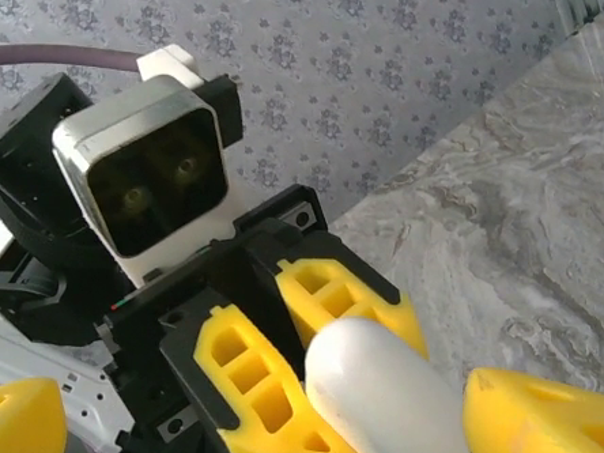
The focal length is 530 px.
How far does point (494, 176) lie from the point of view of this shot (millimetres)? Digits only.
Answer:
665
what is distance between point (91, 29) and point (362, 108)
Answer in millimetres. Digits only.
Answer:
385
Is point (83, 426) or is point (216, 397) the farther one from the camera?
Answer:
point (83, 426)
Compute the depth difference, point (362, 108) minus point (493, 250). Answer in millimetres. Digits only.
Answer:
186
is the camera less than 1000 millimeters away from point (465, 113)
True or false?
Answer:
true
I want to know how far point (91, 29) is from the camera. Answer in millimetres. Digits only.
Answer:
601
